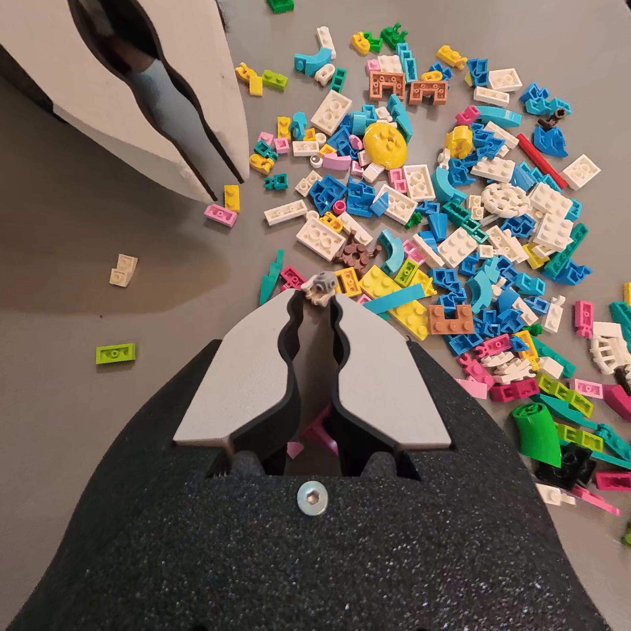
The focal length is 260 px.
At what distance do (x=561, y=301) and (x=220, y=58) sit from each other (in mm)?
208

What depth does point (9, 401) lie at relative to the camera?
12.4 cm

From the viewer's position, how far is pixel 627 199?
18.4 centimetres

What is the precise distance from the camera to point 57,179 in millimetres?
149

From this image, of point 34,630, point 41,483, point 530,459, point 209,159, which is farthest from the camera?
point 209,159

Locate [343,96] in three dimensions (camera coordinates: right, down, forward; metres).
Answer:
(0.019, -0.149, 0.180)

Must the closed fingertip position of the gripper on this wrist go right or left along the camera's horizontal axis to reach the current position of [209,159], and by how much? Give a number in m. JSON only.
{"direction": "left", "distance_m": 0.065}

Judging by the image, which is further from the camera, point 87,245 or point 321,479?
point 87,245

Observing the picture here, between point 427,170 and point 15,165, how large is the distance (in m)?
0.240

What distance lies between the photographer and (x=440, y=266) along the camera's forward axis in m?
0.152

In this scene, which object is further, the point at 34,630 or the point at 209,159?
the point at 209,159

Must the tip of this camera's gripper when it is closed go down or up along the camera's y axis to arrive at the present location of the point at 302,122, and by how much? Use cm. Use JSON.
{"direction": "up", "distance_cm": 10.8}

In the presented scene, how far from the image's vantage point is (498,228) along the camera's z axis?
162 mm

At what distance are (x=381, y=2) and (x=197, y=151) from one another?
0.190 metres

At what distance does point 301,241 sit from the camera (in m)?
0.150

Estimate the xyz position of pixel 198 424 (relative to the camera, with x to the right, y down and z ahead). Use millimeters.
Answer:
(-29, 27, 66)

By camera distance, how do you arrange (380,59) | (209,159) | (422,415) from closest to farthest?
(422,415), (209,159), (380,59)

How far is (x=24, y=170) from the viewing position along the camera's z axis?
149 mm

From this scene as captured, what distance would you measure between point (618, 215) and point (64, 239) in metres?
0.344

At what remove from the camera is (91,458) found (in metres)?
0.122

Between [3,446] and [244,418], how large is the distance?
5.43 inches

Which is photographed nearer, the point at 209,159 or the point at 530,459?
the point at 530,459

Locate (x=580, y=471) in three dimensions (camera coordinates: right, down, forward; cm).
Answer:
(13.1, 7.7, 13.1)

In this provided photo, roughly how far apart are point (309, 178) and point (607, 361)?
0.207 meters

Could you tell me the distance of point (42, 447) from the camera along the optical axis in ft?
0.398

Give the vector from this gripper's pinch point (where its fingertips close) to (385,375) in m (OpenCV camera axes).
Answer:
(0.021, 0.028, -0.063)

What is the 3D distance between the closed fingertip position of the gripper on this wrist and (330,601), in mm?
117
